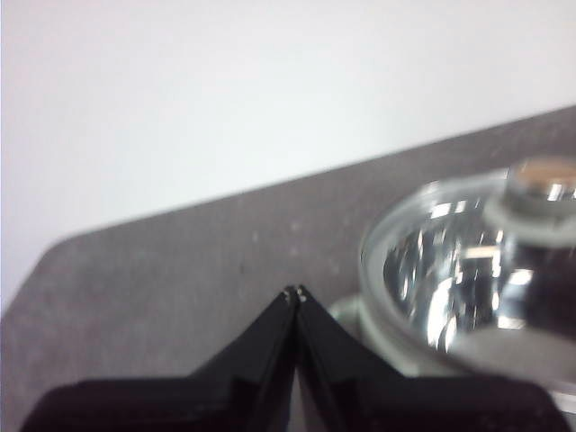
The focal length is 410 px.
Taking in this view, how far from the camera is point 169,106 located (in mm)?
724

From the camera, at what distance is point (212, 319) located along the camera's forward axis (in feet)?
1.611

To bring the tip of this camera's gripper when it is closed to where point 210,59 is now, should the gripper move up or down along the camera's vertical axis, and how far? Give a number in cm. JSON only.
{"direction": "up", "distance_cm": 29.6}

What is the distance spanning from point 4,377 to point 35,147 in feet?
1.324

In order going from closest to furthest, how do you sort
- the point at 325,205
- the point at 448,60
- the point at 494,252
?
the point at 494,252, the point at 325,205, the point at 448,60

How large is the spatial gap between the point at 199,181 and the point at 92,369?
0.422 m

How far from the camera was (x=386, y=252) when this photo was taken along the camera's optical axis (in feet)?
1.071

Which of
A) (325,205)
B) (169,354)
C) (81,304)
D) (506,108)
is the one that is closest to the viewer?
(169,354)

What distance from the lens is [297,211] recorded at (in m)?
0.692

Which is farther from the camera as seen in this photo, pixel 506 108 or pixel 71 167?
pixel 506 108

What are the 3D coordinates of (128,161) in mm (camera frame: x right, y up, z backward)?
(-306, 101, -754)

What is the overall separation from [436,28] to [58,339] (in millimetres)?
800

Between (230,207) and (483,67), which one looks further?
(483,67)

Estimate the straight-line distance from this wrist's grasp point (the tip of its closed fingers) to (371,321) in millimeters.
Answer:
146

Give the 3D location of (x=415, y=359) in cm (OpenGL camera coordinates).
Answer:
(6.6, -7.8, -22.5)

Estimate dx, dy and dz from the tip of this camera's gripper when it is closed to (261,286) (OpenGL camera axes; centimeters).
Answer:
(-4.3, -6.4, -39.6)

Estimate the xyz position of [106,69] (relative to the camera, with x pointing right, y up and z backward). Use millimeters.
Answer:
(-309, 241, -675)

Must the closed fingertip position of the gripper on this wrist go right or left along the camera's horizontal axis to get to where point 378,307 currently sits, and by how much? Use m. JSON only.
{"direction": "right", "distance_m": 0.052}

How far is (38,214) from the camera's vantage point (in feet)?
2.497

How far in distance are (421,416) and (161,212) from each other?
2.610 feet

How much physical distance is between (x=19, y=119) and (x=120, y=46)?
8.25 inches

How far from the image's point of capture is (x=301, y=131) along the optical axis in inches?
31.60

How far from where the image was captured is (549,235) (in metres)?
0.239

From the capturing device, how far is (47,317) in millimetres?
560

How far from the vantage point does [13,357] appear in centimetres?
49.6

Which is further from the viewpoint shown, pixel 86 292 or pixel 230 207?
pixel 230 207

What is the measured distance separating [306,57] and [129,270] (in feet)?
1.557
